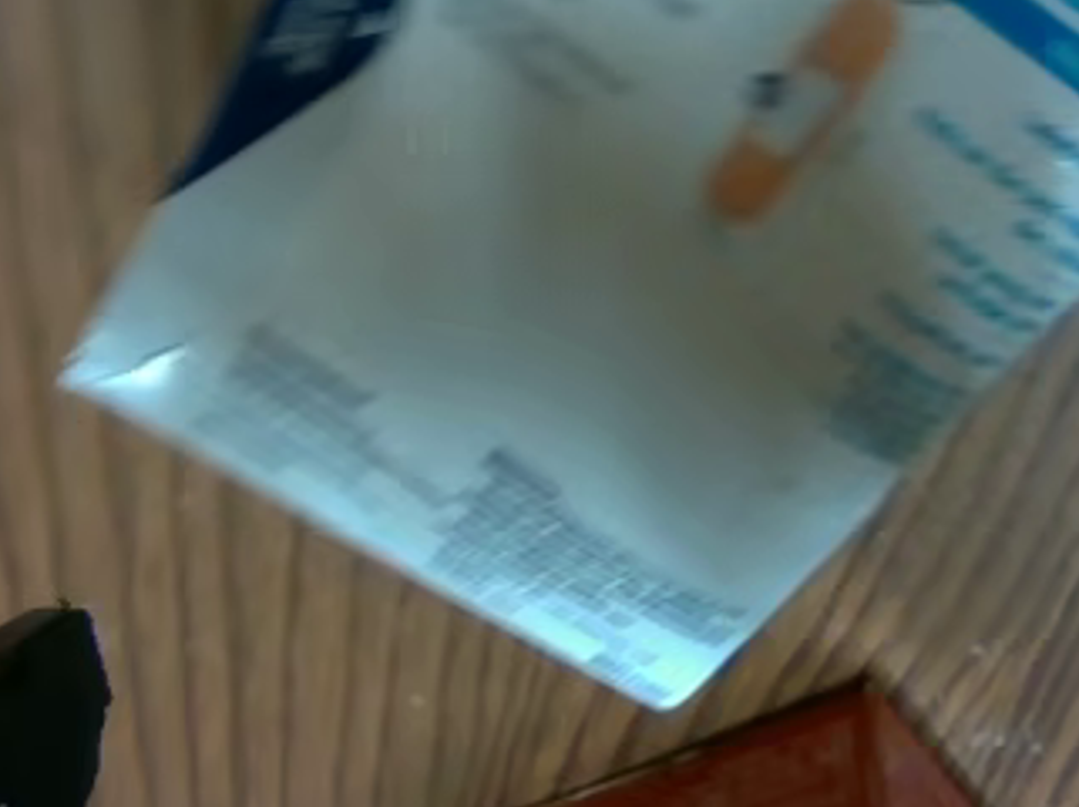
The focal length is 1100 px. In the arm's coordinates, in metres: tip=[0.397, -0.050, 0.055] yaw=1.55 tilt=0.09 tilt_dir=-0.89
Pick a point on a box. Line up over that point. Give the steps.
Box: pixel (811, 798)
Where the gripper would land: (637, 317)
Offset right in the picture ≈ 0.029 m
Offset up in the picture ≈ -0.072 m
Picture right, in the arm's axes = (cos(yaw), sin(yaw)) = (cos(1.55), sin(1.55)) = (0.021, 1.000)
Picture up, in the arm's axes = (-sin(yaw), cos(yaw)) = (-1.000, 0.021)
Move = offset right · picture right + offset up · picture up = 0.029 · (0.021, 1.000) + (-0.072) · (-1.000, 0.021) = (0.073, 0.027) m
Goal = tip + move = (0.397, -0.050) + (0.073, 0.027) = (0.470, -0.023) m
Distance to move = √(0.073² + 0.027²) = 0.078 m
Lined up to begin with (within 0.02 m)? 0.078 ≥ 0.02, so no
